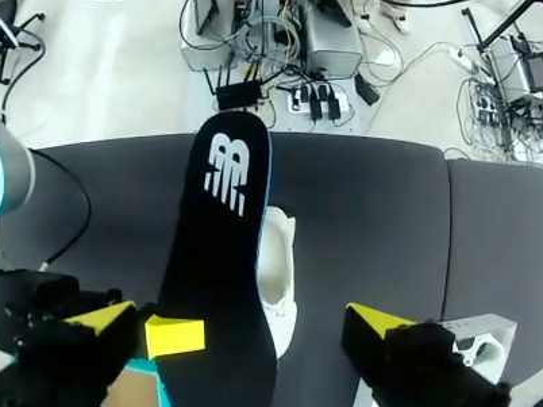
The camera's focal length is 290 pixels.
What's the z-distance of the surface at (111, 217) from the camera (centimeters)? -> around 54.0 centimeters
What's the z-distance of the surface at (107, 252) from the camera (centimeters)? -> around 53.4 centimeters
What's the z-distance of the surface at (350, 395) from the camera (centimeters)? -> around 52.0 centimeters
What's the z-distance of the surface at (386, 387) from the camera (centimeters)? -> around 6.7 centimeters
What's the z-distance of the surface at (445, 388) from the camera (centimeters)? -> around 4.6 centimeters
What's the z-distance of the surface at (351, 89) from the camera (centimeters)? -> around 123.6 centimeters
